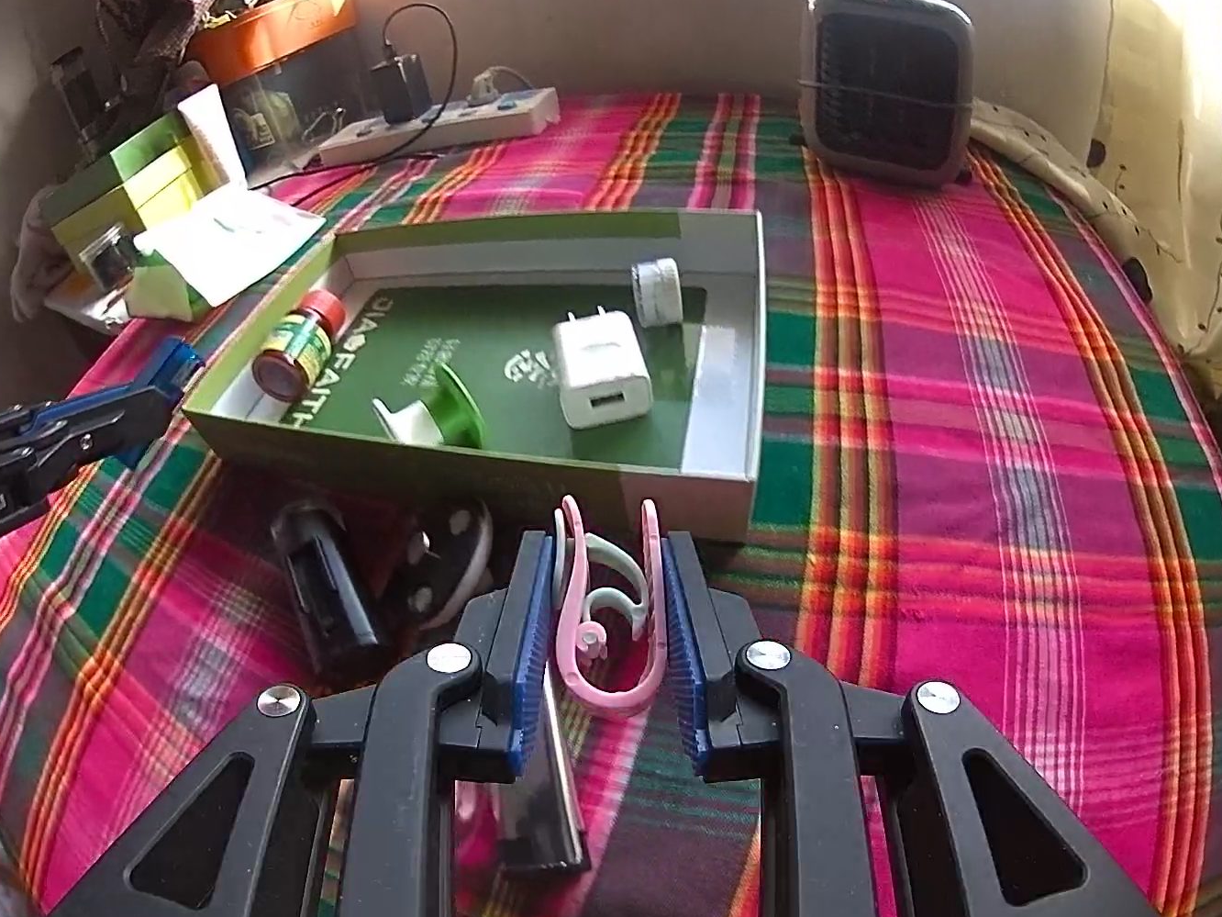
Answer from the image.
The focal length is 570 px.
To get the white charger onto the pink-and-white U-shaped clip, is the required image direction down or up?
[a] up
[b] down

b

camera frame: the location of the pink-and-white U-shaped clip @ (575, 630) relative to the box @ (693, 455), as left/right, up/down, forward/back distances?
[a] 3.8 cm right, 2.8 cm up and 8.9 cm back
[b] 3.8 cm left, 2.8 cm down and 8.9 cm back
[c] 3.8 cm right, 2.8 cm down and 8.9 cm back
[d] 3.8 cm left, 2.8 cm up and 8.9 cm back

b

What horizontal direction, left or right, takes the box @ (693, 455) to the plaid cloth @ (994, 497) in this picture?
[a] right
[b] left

a

If the plaid cloth @ (994, 497) were picked up and set down at the white charger, which way would it have moved across the image: left or right?
[a] right
[b] left

b

The plaid cloth @ (994, 497) is the target. Does the pink-and-white U-shaped clip need to go farther from the camera or closer to it to reach it? Choose one.
[a] farther
[b] closer

a

Does the white charger come in wider than 7 cm?
[a] Yes
[b] No

b

